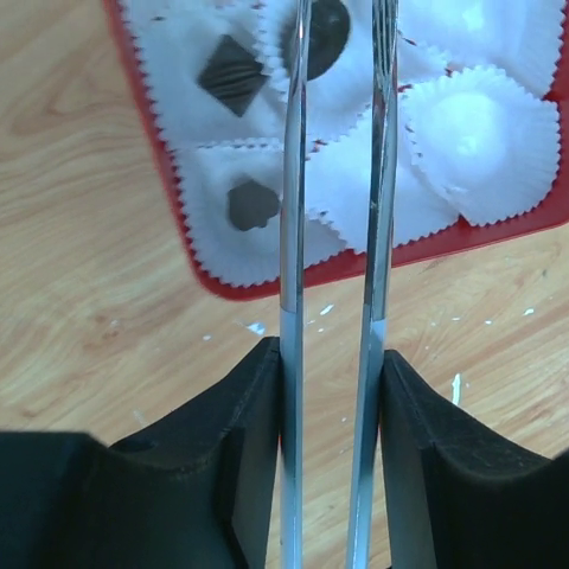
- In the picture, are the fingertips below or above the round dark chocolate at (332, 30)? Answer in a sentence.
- In the picture, the fingertips are below the round dark chocolate at (332, 30).
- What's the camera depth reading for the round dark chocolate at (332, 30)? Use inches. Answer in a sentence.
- The round dark chocolate at (332, 30) is at a depth of 8.7in.
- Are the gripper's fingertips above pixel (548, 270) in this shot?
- No.
